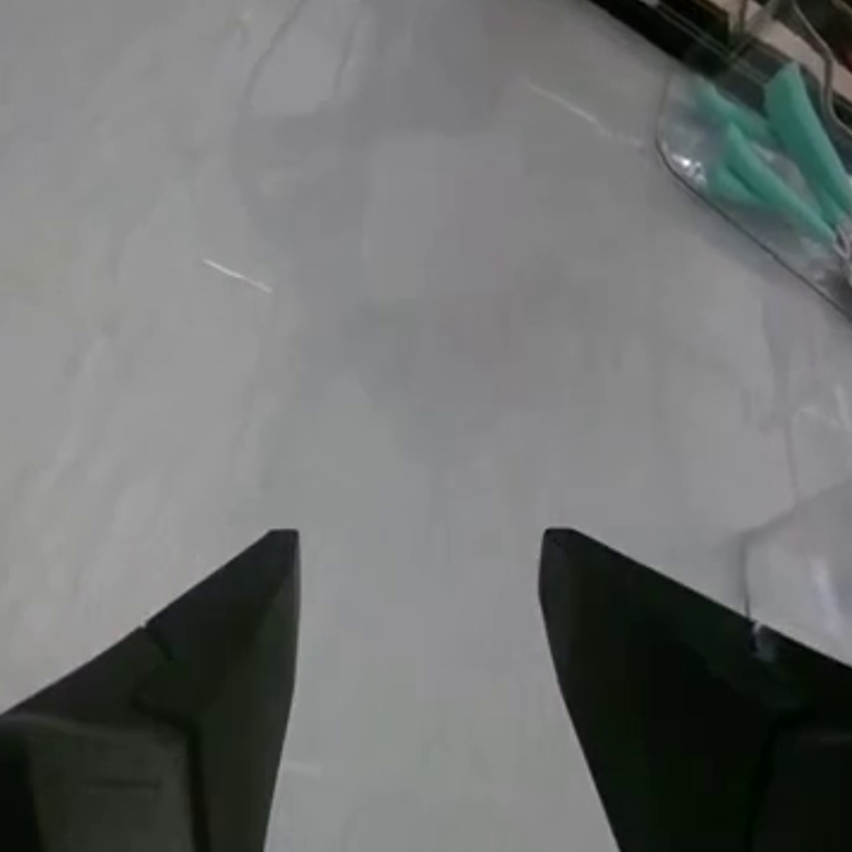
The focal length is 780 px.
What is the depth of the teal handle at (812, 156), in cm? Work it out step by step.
Real size ≈ 11.0 cm
Edges: (776, 76), (841, 220)
Size in the image = √((841 - 776)² + (220 - 76)²) = 158 px
Distance from the camera = focal length × real size / size in the image = 780 × 11.0 / 158 = 54.3 cm
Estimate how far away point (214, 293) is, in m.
0.286
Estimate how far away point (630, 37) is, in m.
0.537
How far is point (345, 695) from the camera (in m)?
0.245
